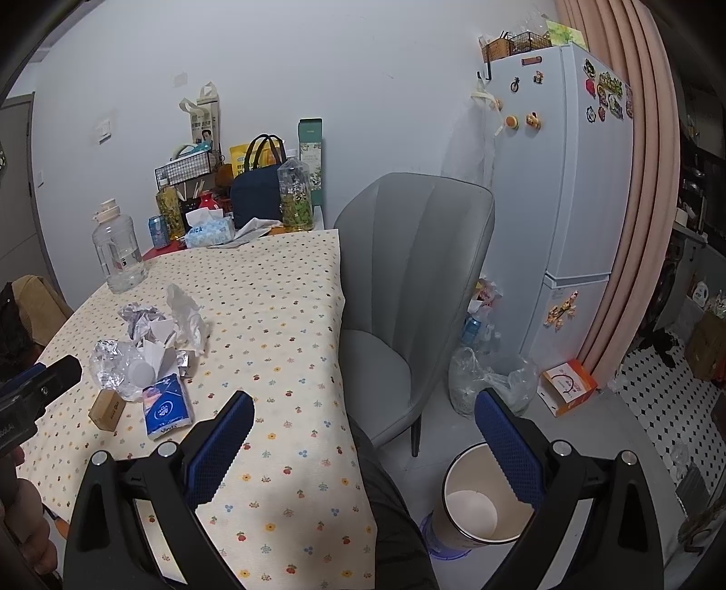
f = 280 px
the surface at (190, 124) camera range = 742mm
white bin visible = yes
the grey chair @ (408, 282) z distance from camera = 678mm
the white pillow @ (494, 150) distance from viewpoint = not in frame
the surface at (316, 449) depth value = 220mm
